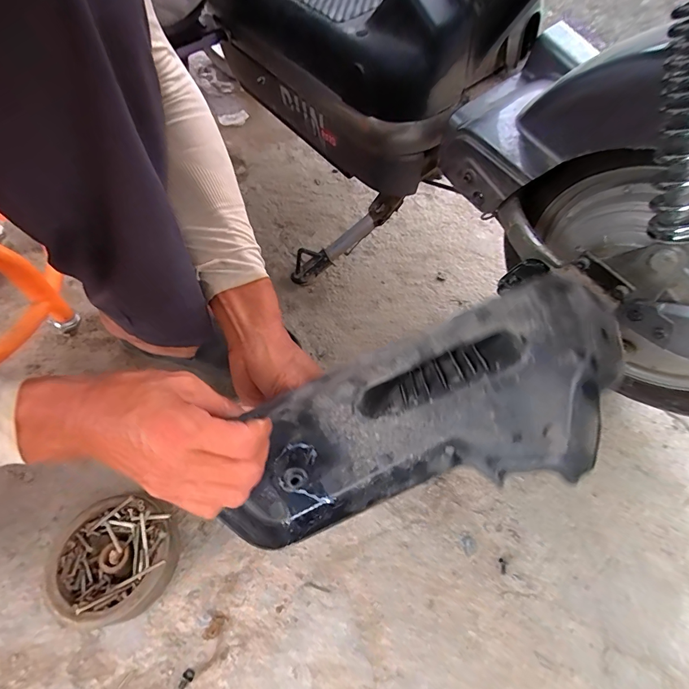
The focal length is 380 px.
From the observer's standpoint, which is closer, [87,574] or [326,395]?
[326,395]

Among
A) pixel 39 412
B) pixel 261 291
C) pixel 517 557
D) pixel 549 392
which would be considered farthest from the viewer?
pixel 517 557

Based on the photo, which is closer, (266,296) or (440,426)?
(440,426)

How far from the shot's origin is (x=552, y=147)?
1.201 feet

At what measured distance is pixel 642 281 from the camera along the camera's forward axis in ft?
1.08

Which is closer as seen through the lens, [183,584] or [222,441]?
[222,441]

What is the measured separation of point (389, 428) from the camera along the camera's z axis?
308 millimetres

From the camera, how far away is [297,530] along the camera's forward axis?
0.32 meters

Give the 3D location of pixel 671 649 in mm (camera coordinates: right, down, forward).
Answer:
(321, 299, 370)

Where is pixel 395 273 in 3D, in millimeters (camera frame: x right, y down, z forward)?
(87, -123, 652)

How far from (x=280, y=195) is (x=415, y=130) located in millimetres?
363

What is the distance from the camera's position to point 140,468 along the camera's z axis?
0.839 feet

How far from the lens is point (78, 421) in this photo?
0.25 metres

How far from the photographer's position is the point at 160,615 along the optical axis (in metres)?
0.37

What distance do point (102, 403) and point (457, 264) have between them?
58.7 cm

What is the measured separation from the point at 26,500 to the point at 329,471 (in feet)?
1.19

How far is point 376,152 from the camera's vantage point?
49.2 cm

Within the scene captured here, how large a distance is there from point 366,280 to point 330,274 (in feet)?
0.20

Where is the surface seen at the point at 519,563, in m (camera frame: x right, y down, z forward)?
(0.191, 0.238, 0.411)

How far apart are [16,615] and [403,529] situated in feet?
1.28

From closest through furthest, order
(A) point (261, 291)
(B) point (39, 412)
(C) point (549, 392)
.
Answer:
(B) point (39, 412) → (C) point (549, 392) → (A) point (261, 291)

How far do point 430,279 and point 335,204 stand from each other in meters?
0.25

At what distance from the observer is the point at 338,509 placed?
0.31 meters
